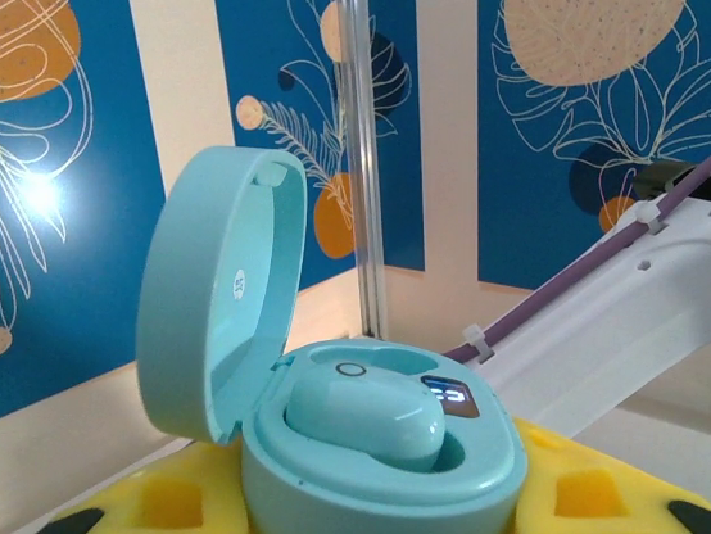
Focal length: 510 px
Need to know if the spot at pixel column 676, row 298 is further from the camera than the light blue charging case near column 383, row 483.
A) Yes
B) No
A
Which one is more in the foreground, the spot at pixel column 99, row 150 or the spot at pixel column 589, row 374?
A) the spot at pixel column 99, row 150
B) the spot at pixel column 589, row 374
B
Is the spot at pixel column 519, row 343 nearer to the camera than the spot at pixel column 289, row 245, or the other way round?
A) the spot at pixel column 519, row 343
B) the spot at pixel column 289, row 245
B
